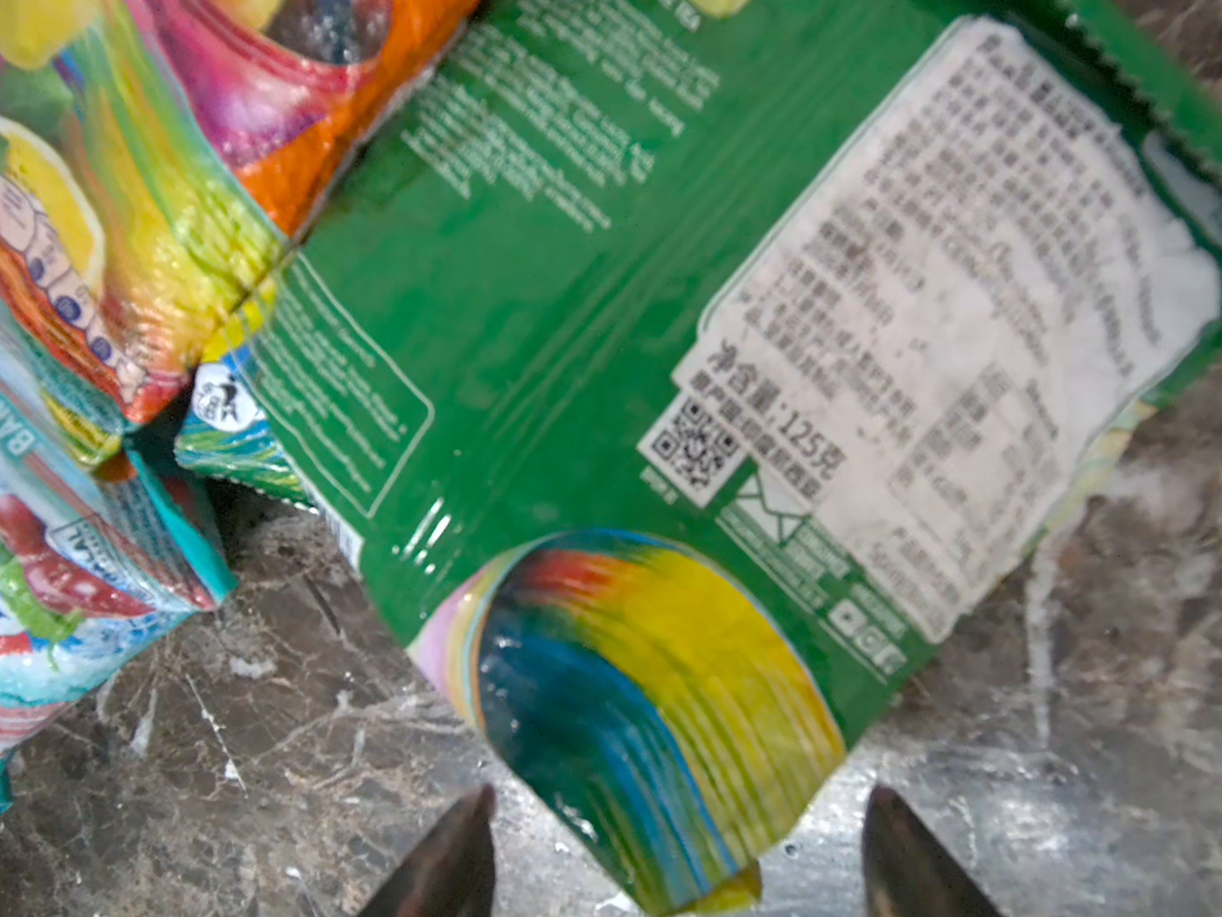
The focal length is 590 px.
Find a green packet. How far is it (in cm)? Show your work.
Pixel: (565, 334)
Opposite edges: (473, 21), (1000, 578)
Size in pixels = √((1000 - 473)² + (578 - 21)²) = 767 px
Real size ≈ 10.8 cm
Distance = focal length × real size / size in pixels = 590 × 10.8 / 767 = 8.3 cm
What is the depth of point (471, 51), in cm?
8.6
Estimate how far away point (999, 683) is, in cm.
10.9
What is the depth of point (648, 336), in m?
0.079
